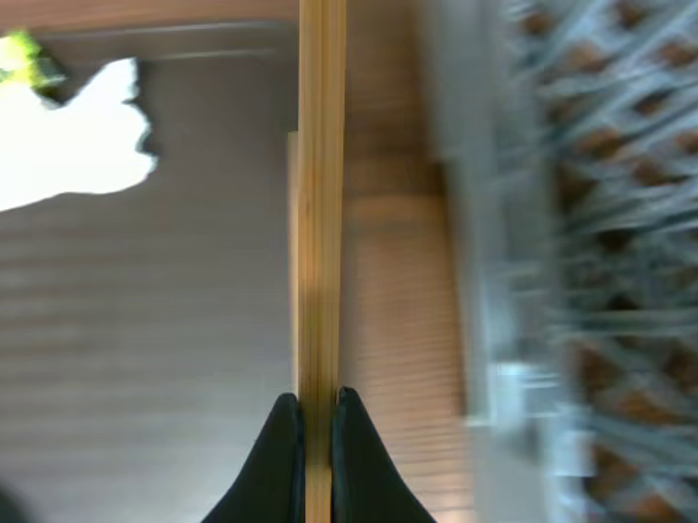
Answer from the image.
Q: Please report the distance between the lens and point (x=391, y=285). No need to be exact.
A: 285 mm
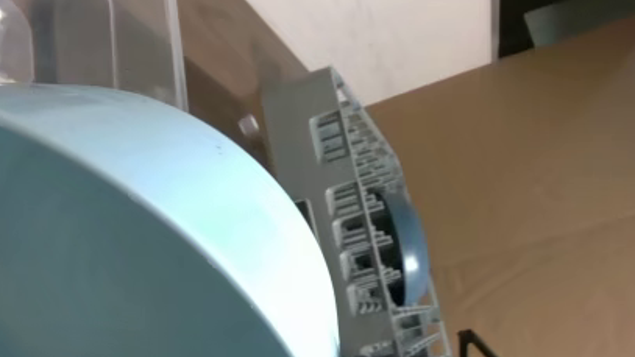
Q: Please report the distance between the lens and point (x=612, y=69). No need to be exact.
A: 1052 mm
